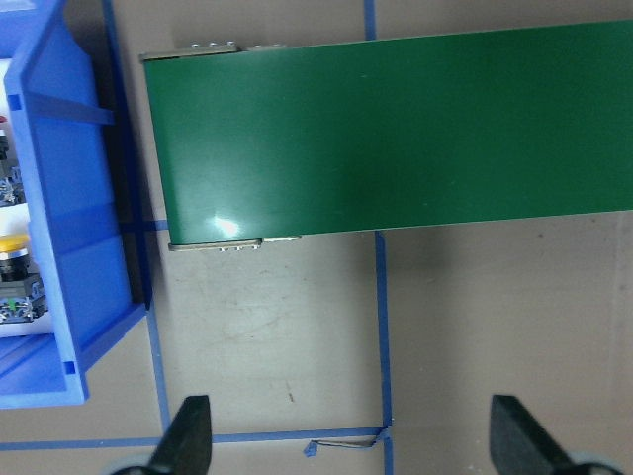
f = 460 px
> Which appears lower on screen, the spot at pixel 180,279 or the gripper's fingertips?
the gripper's fingertips
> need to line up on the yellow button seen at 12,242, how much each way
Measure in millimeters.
286 left / 26 up
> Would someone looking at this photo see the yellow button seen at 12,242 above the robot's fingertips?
yes
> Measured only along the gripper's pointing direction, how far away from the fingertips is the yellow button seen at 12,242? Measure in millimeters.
247
